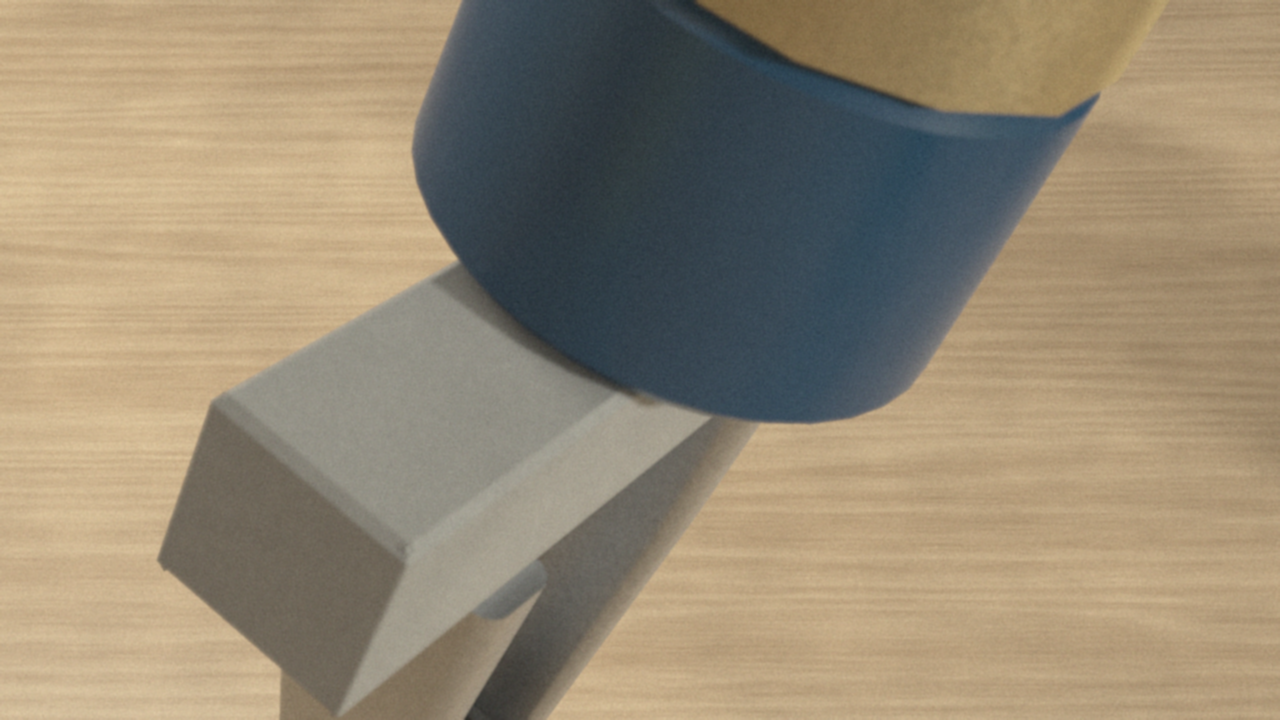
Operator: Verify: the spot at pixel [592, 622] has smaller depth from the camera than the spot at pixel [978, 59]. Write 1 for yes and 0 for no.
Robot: 0
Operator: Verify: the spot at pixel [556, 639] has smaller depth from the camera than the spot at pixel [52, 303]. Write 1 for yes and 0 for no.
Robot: 1
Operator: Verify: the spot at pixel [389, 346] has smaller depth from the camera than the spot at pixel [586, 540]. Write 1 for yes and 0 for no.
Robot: 1
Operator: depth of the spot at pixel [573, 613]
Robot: about 29.9cm
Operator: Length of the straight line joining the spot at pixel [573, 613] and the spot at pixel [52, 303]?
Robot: about 30.3cm
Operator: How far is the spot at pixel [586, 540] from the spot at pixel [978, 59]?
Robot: about 13.1cm
